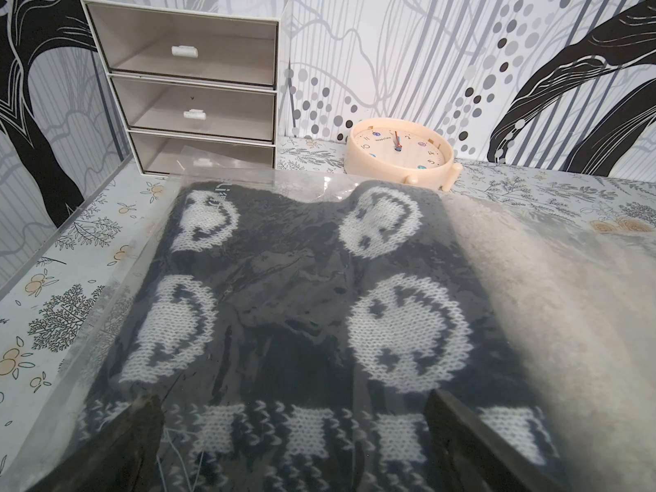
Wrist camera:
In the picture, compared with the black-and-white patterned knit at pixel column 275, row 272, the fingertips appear lower.
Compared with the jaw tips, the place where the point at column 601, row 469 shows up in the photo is lower.
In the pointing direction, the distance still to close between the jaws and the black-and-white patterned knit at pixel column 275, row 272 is 3.5 inches.
